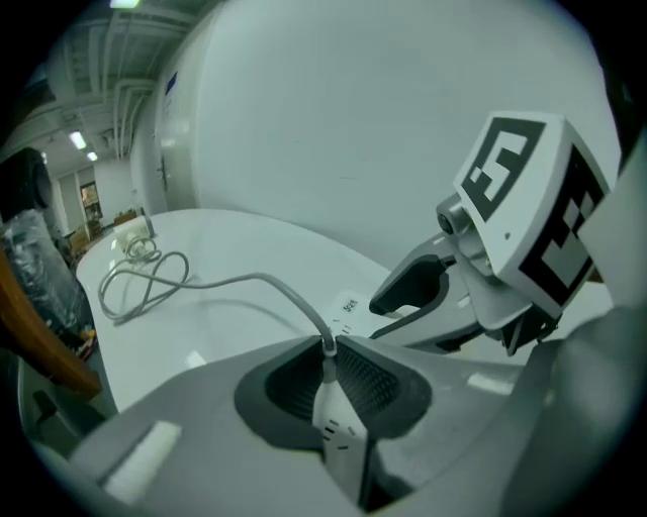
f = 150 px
the spot at 371,327 depth - 15.7 cm.
viewer distance to the spot at 199,219 - 45.0 cm.
the spot at 236,346 camera distance - 14.3 cm.
real distance the spot at 199,219 to the spot at 251,125 - 37.4 cm.
the spot at 322,287 camera depth - 25.0 cm.
distance from the spot at 371,327 to the spot at 236,346 - 15.2 cm.
